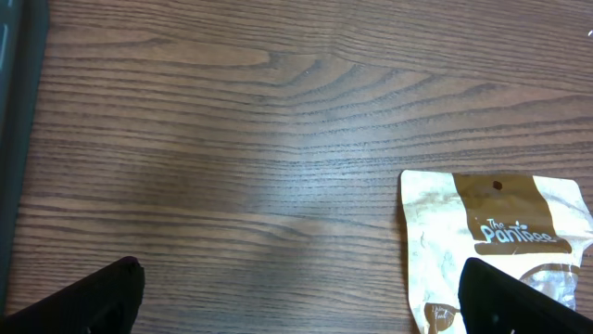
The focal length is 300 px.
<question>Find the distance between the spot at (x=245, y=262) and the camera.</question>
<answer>0.220 m</answer>
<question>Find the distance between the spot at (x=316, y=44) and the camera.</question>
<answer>0.236 m</answer>
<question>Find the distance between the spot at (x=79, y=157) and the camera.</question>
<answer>0.213 m</answer>
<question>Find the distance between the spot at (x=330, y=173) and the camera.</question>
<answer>0.230 m</answer>
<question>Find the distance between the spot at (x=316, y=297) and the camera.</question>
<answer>0.223 m</answer>
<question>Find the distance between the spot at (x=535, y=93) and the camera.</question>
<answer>0.253 m</answer>
